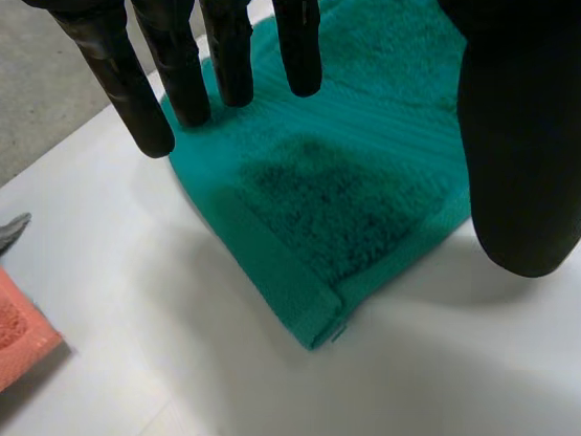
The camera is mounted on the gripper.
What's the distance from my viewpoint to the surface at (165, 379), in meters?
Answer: About 0.139 m.
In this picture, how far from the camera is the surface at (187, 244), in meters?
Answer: It's roughly 0.195 m from the lens.
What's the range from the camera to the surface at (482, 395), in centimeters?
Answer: Estimated at 9.5 cm.
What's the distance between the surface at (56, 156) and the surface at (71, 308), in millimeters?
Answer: Approximately 374 mm.
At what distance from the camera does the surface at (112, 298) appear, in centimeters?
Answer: Estimated at 19.2 cm.
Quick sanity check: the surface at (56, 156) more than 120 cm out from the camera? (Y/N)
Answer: N.
